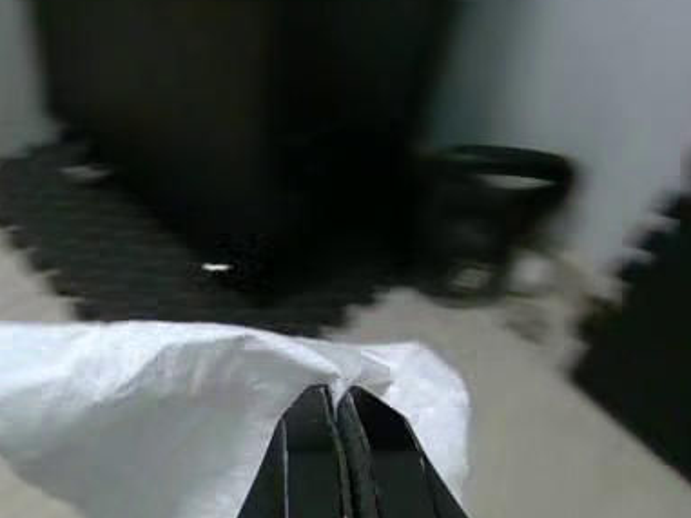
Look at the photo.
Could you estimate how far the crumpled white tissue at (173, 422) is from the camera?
About 0.11 m.

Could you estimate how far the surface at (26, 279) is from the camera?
About 1.00 m.

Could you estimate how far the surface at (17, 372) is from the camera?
About 0.11 m.

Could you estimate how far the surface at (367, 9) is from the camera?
About 0.83 m.

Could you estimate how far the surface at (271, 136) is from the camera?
About 0.83 m.

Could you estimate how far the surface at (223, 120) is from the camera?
About 0.85 m.

